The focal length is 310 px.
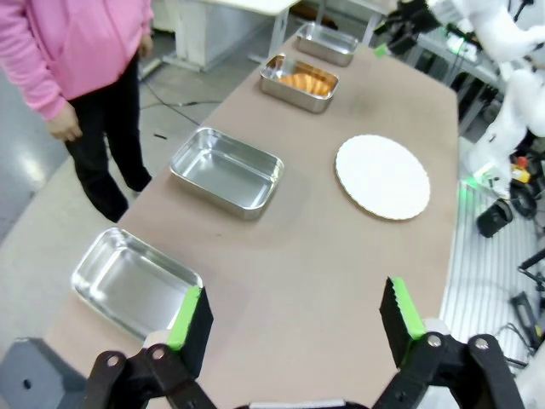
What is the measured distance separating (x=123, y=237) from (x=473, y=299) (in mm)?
829

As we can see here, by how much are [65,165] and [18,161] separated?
1.392 ft

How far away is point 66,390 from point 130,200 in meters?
1.053

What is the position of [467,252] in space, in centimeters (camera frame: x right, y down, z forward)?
(55.9, 12.4, 75.7)

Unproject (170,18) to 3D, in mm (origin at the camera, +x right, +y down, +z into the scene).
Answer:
(-888, -1663, 2236)

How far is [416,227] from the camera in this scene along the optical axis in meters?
0.591

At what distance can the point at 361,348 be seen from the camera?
0.453 metres

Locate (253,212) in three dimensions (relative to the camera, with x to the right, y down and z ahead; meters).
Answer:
(-0.032, 0.006, 0.509)

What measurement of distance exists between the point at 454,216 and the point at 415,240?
0.475 feet

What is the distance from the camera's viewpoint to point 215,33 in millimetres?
2026

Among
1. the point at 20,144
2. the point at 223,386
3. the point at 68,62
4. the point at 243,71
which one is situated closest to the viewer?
the point at 223,386

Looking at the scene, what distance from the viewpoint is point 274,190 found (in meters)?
0.587

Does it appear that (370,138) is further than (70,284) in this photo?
No

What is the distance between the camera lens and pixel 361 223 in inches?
22.66

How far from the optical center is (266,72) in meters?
0.739

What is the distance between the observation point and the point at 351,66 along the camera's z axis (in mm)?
869

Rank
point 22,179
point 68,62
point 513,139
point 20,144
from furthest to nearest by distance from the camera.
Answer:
point 20,144 → point 22,179 → point 513,139 → point 68,62

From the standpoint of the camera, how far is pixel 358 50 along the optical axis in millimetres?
937

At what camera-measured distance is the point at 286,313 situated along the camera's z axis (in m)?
0.469

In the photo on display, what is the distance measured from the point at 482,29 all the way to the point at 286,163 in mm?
509

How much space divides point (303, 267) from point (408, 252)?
8.54 inches

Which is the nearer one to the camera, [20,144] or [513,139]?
[513,139]

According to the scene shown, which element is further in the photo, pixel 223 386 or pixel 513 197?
pixel 513 197
